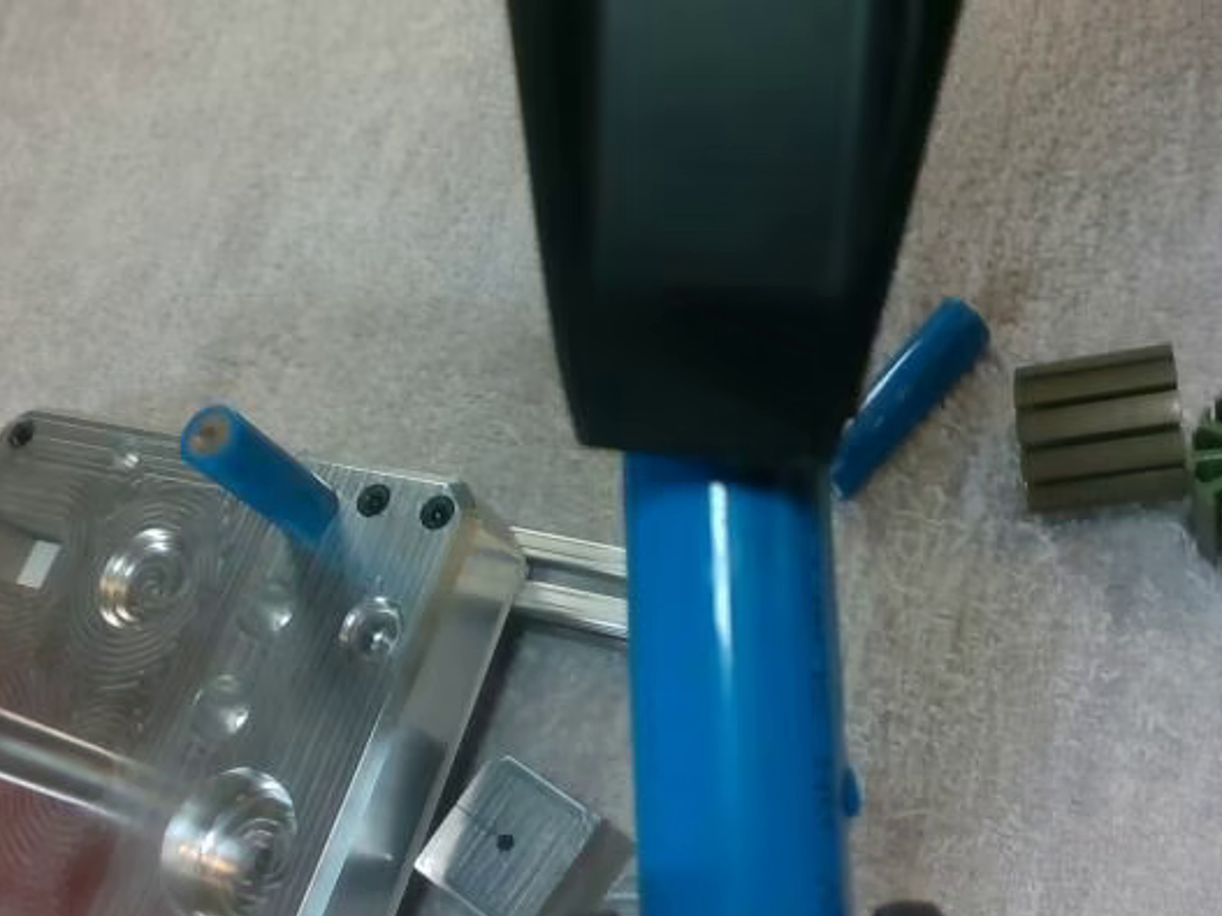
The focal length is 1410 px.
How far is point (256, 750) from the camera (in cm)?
38.1
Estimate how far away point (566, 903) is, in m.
0.375
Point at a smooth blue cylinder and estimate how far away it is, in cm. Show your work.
Pixel: (733, 627)
Opposite edges: (636, 789), (840, 777)
Apparent size = √((840 − 636)² + (789 − 777)²) = 204 px
Actual size ≈ 1.5 cm
Distance from the camera = focal length × actual size ÷ apparent size = 1410 × 1.5 ÷ 204 = 10.4 cm
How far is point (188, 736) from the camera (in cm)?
38.9
